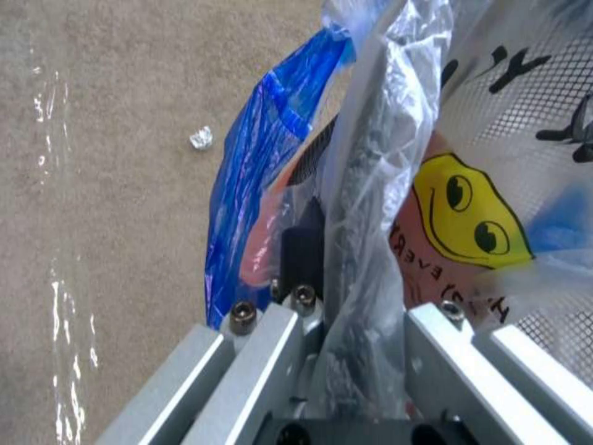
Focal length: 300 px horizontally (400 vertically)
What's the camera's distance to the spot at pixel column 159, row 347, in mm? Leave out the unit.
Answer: 395
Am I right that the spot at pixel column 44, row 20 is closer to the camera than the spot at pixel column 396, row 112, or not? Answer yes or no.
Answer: no
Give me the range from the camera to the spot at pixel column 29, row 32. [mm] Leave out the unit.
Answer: 431
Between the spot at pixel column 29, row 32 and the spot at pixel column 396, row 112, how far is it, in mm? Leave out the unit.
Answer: 564
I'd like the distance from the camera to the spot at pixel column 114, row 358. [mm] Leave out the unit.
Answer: 371
